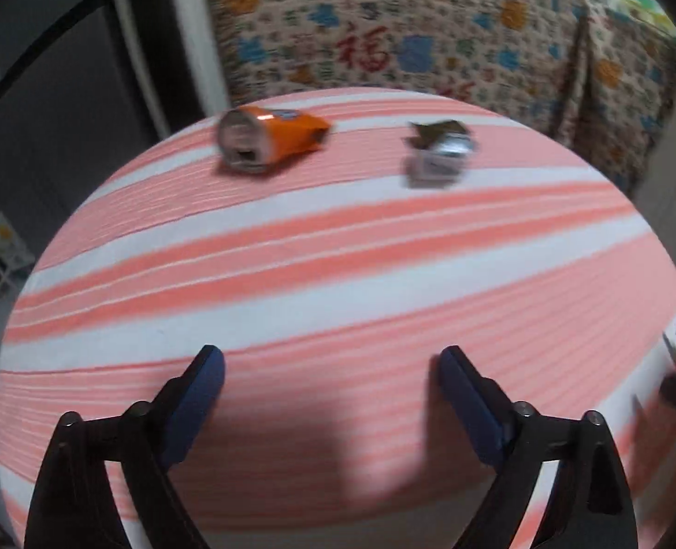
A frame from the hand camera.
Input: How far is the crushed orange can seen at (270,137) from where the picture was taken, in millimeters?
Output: That's 176 millimeters.
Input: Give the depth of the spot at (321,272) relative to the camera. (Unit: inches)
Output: Around 6.0 inches.
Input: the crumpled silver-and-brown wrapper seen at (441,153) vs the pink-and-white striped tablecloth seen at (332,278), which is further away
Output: It would be the crumpled silver-and-brown wrapper.
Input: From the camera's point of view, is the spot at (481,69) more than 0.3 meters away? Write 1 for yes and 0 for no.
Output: 1
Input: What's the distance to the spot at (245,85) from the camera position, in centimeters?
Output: About 51.2 centimeters from the camera.
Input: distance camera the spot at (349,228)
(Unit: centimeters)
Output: I'd estimate 17.1 centimeters.
